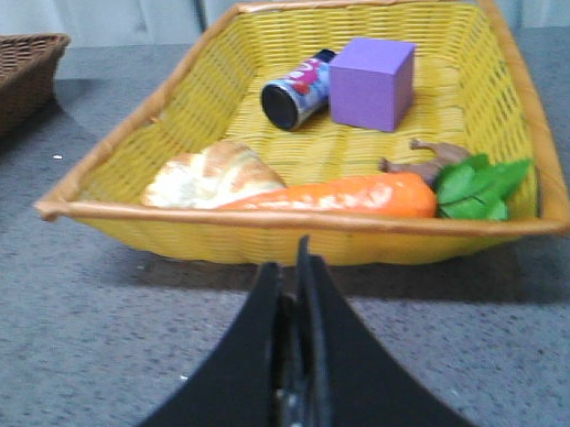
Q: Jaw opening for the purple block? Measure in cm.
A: ~7.8cm
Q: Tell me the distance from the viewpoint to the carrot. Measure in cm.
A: ~29.6cm
